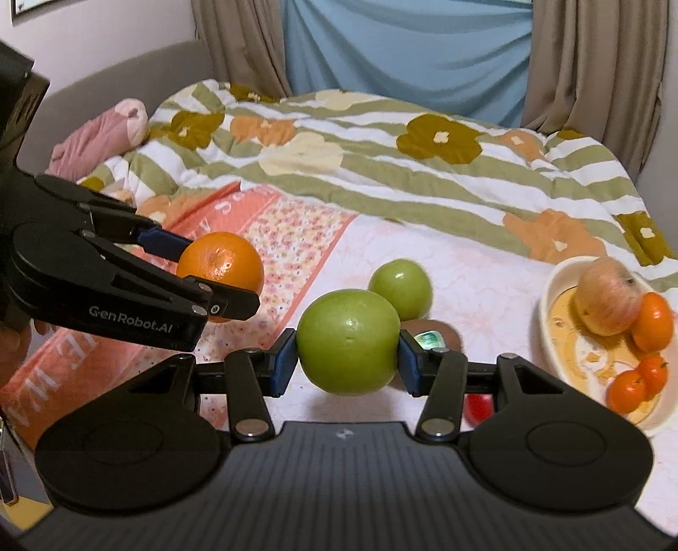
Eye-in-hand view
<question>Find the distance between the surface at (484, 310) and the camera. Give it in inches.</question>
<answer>The distance between the lens and the surface at (484, 310) is 10.4 inches.</answer>
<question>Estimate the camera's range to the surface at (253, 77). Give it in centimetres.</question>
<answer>The surface at (253, 77) is at a depth of 130.5 centimetres.</answer>
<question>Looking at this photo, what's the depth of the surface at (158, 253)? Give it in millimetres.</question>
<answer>From the lens, the surface at (158, 253) is about 181 millimetres away.</answer>
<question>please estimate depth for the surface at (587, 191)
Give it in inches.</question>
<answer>The range from the camera to the surface at (587, 191) is 25.4 inches.</answer>
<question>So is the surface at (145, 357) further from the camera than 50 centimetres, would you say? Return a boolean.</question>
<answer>False</answer>
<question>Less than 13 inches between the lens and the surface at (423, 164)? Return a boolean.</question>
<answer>False</answer>
